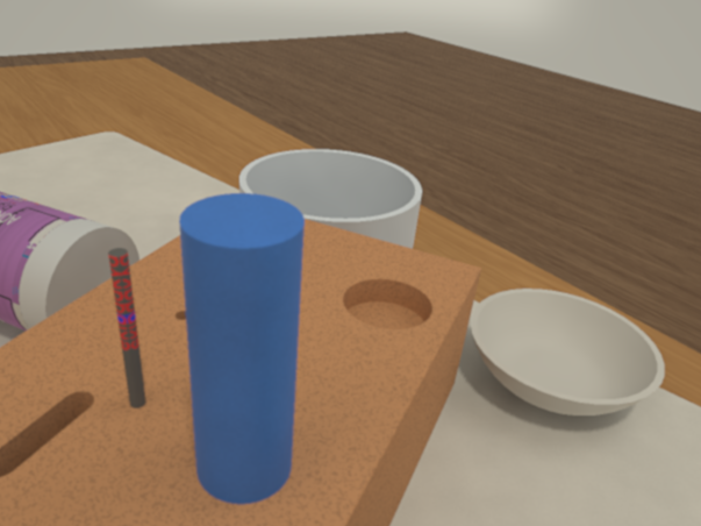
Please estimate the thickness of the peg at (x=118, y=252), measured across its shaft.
4 mm

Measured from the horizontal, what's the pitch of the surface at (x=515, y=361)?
0 deg

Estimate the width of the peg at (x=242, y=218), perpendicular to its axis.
24 mm

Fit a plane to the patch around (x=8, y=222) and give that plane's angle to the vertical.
71 deg

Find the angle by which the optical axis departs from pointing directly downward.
60 deg

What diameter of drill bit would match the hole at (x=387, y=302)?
33 mm

